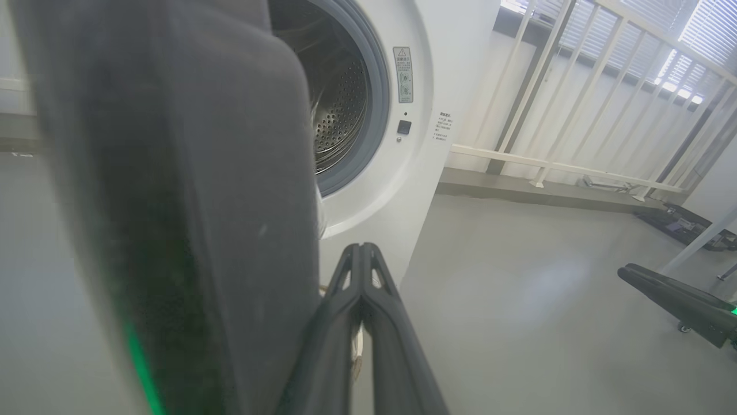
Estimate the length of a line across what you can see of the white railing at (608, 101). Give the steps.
Physical size ~ 83.2 cm
Edges: (570, 172), (650, 24)
Apparent size = sqrt((650 - 570)**2 + (172 - 24)**2) = 168 px
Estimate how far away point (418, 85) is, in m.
0.453
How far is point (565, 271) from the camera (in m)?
1.043
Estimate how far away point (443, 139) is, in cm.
49.7
